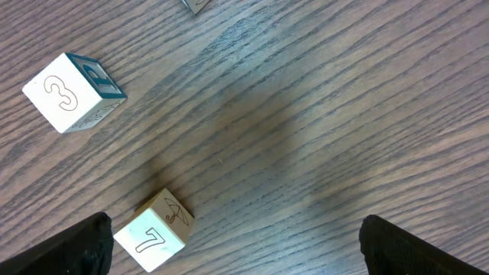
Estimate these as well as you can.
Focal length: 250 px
How far should I advance the hand so its fingertips are level with the cube seen at <73, 92>, in inches? Round it. Tell me briefly.
2 in ahead.
State the lateral offset of the cube seen at <73, 92> with respect to the gripper tips. (Unit: inches) Round it. Tell me briefly.
Roughly 3 in left for the cube seen at <73, 92>.
